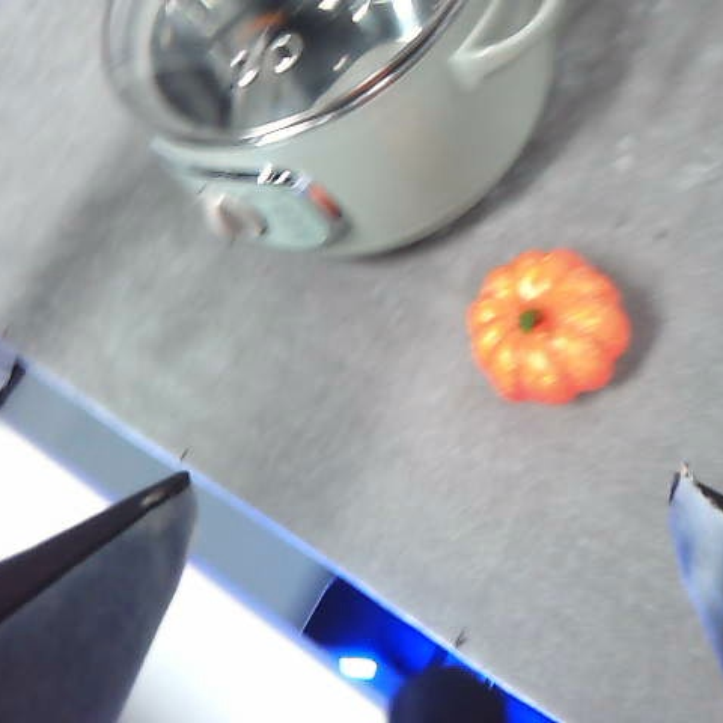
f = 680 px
- Relative to where the hand is now, is the pumpkin left or right? Reply in plain English.
- To reach the pumpkin, the hand has to go right.
- Distance from the jaw tips to the pumpkin along the approach axis in mm? Reply in plain English.
- Along the gripper's pointing direction, the pumpkin lies ahead of the fingertips by 204 millimetres.
